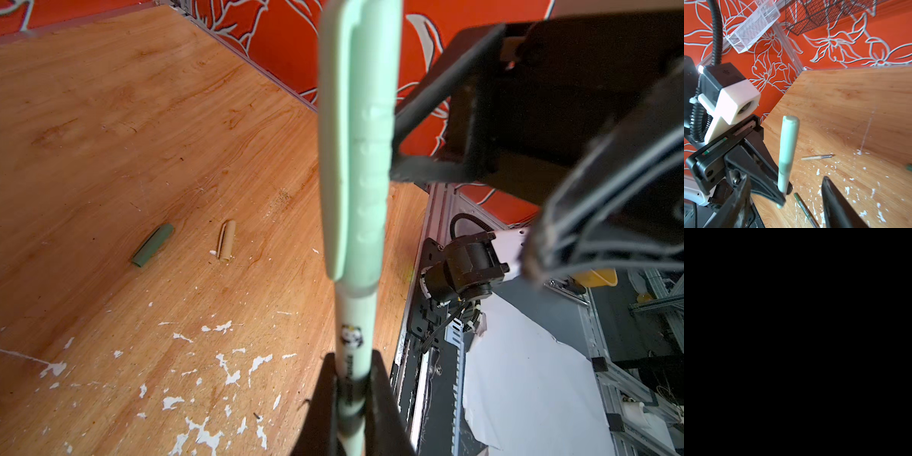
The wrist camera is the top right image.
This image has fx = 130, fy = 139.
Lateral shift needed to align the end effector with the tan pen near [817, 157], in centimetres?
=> right 11.2
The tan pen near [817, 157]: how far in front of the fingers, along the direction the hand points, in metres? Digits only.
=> 0.267
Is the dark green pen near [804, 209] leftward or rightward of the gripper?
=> right
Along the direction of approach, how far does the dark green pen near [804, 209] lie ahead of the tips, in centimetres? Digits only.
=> 14.6
